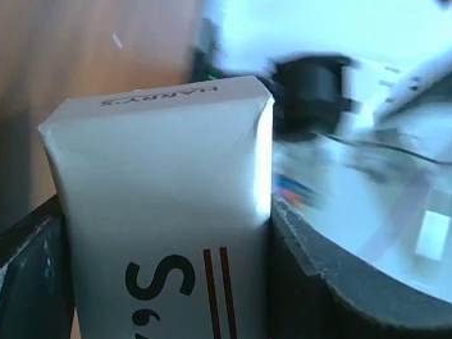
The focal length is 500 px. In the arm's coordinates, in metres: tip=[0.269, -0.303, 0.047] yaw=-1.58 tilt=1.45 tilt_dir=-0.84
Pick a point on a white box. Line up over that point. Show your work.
White box: pixel (161, 170)
Going straight down, the gripper lands at: (40, 192)
Offset right in the image: about -0.035 m, ignoring height (the point only appears right of the landing spot because of the viewpoint)
Offset up in the image: about 0.016 m
Image right, in the arm's axes = (cos(yaw), sin(yaw)) = (cos(-1.58), sin(-1.58)) = (-0.009, -1.000)
Image up, in the arm's axes = (-sin(yaw), cos(yaw)) = (1.000, -0.009)
Move = offset right * image right + offset up * image up = -0.035 * (-0.009, -1.000) + 0.016 * (1.000, -0.009) = (0.016, 0.035) m
Goal = tip + move = (0.269, -0.303) + (0.016, 0.035) = (0.285, -0.268) m
Distance to move = sqrt(0.016^2 + 0.035^2) = 0.038 m
Lined up already (within 0.02 m)? 0.038 >= 0.02, so no
